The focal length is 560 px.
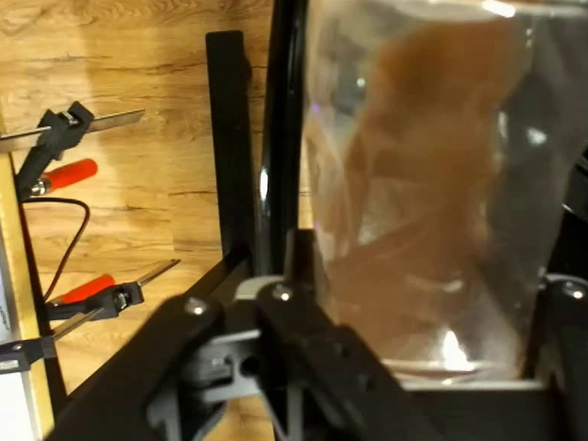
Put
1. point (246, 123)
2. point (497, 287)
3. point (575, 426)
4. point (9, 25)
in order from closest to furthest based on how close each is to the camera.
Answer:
point (575, 426) < point (497, 287) < point (246, 123) < point (9, 25)

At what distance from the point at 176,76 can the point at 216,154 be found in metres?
0.200

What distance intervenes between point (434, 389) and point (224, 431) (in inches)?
56.47

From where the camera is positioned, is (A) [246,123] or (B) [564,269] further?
(A) [246,123]

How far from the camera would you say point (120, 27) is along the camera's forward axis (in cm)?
122.1

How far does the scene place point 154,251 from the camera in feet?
4.414

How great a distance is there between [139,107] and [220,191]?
27.9 centimetres

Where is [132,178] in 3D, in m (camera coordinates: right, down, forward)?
(-0.378, -0.099, 1.307)

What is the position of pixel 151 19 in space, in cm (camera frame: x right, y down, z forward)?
(-30.7, -43.5, 119.7)

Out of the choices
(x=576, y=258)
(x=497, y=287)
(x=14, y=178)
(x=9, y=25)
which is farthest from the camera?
(x=9, y=25)

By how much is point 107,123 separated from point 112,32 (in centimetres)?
77.4

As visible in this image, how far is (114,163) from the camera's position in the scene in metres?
1.311

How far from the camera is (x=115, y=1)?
1.208 meters

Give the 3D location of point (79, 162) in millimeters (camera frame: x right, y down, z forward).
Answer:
(-227, -61, 588)

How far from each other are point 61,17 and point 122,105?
0.237 meters

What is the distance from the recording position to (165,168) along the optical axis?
1276 millimetres

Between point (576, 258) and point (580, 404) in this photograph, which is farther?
point (576, 258)

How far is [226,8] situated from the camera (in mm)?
1148

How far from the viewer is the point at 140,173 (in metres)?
1.298

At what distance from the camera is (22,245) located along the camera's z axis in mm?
460

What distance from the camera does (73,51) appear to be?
4.152 ft

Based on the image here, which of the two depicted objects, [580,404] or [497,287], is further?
[497,287]

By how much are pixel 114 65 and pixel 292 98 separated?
1.045 meters
